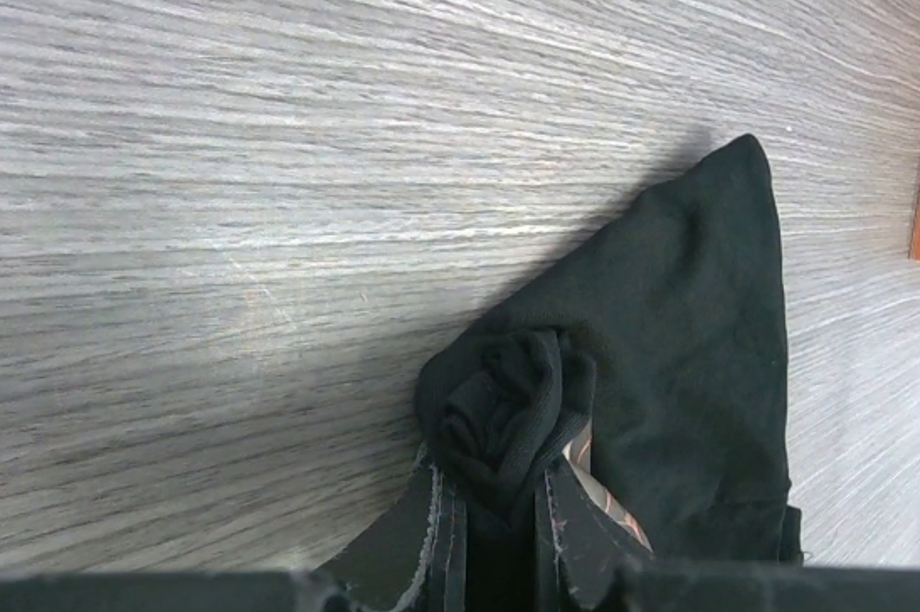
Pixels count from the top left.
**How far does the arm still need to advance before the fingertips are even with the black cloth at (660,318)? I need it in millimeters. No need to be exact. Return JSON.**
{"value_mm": 66}

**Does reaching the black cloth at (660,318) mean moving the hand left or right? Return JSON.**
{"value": "right"}

